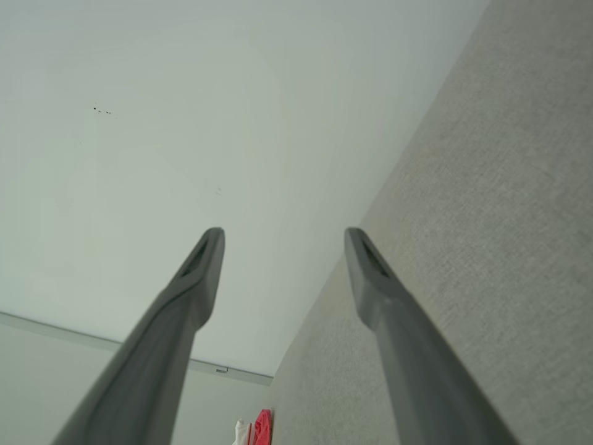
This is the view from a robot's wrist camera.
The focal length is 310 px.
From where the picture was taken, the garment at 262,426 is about 57.9 centimeters away.
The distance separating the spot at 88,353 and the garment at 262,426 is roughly 63.8 centimeters.
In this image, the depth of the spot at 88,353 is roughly 87.4 centimeters.
